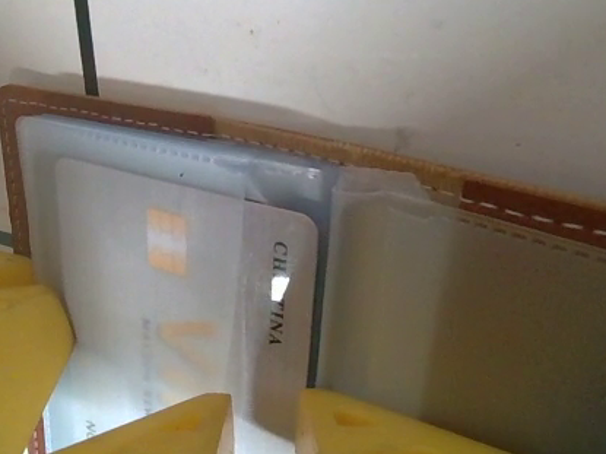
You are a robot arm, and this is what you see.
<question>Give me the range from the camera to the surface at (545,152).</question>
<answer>It's 7.3cm away.</answer>
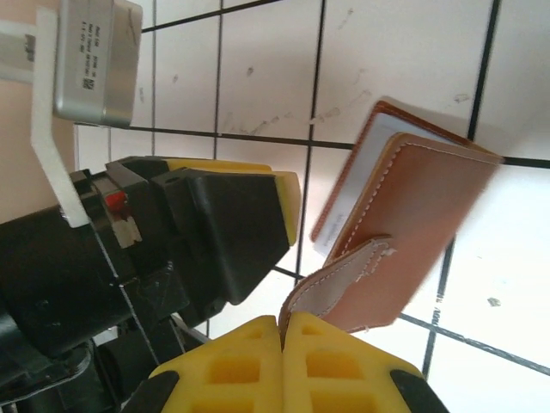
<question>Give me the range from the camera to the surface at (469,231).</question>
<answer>It's 18.2cm away.</answer>
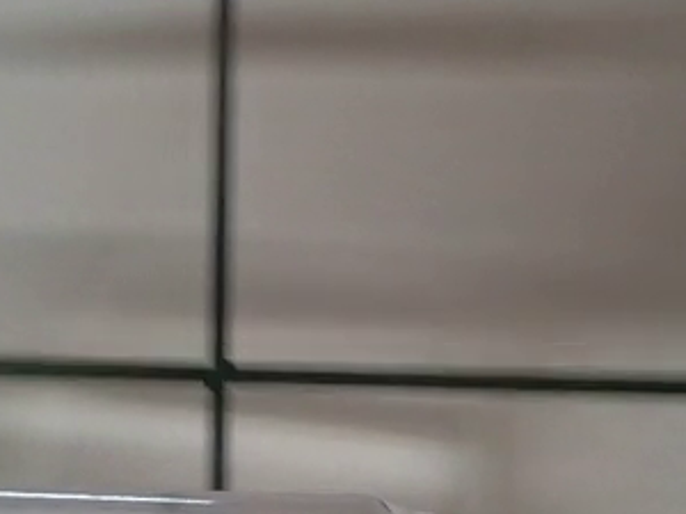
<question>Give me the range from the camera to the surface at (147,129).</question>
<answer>It's 17.7cm away.</answer>
